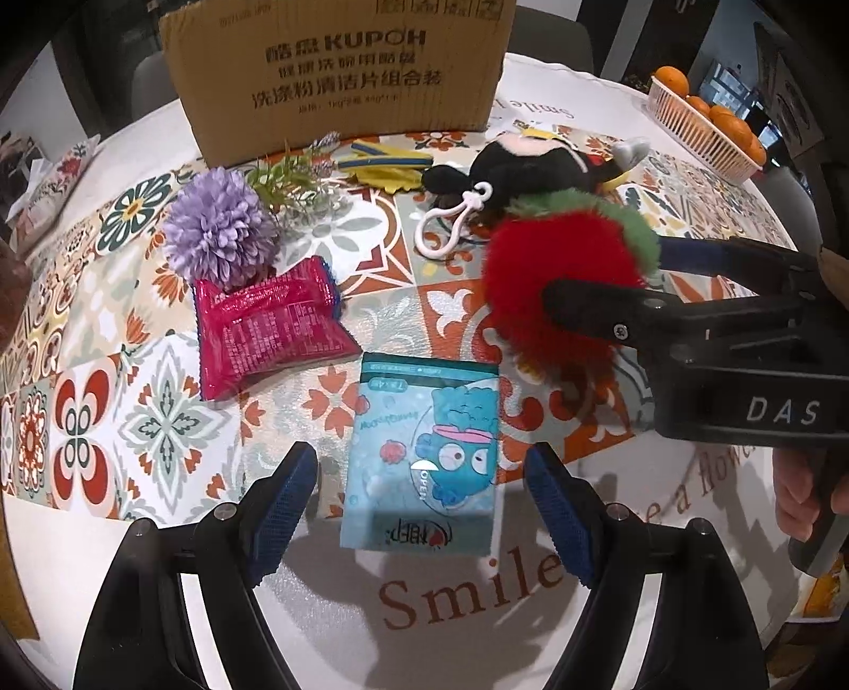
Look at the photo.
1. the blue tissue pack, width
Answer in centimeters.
About 5.0 cm
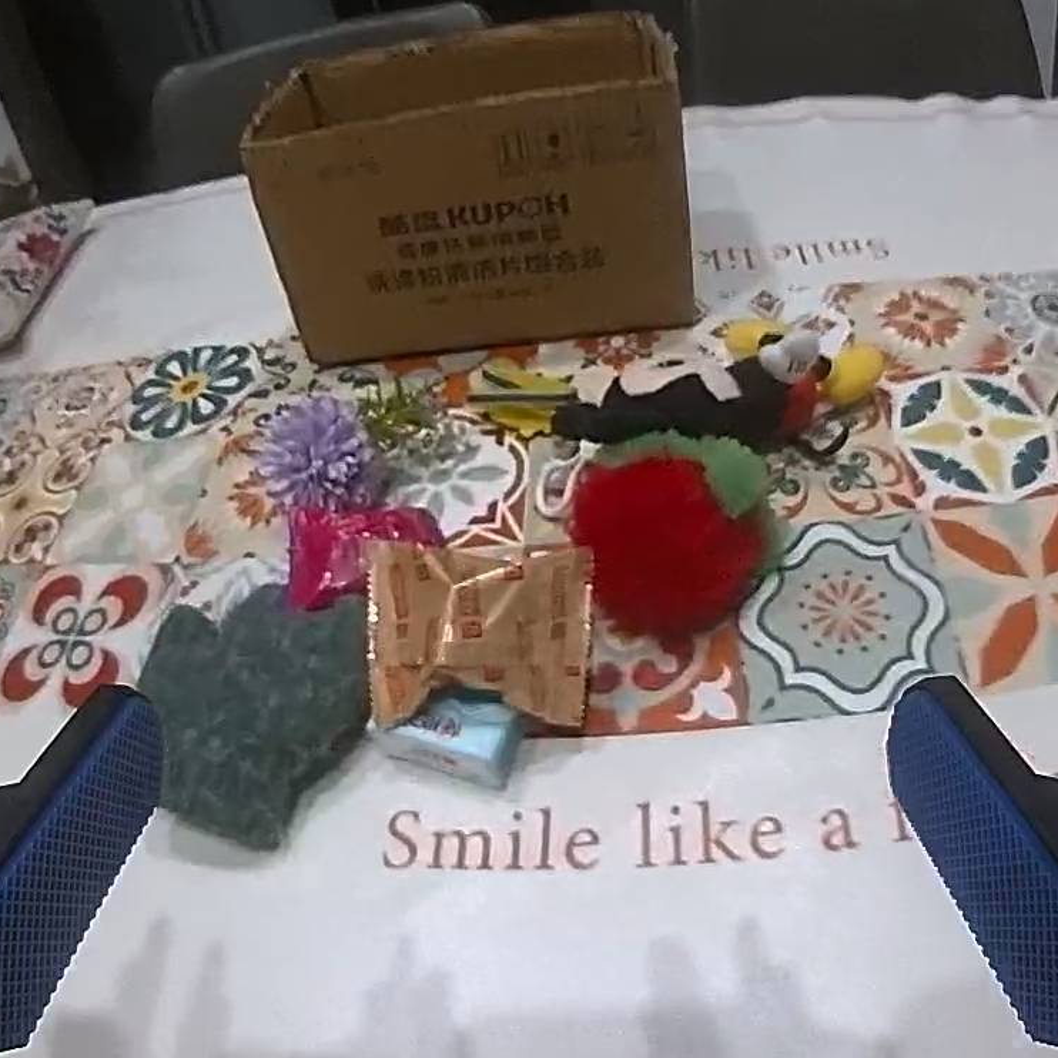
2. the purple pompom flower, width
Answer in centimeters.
About 5.8 cm
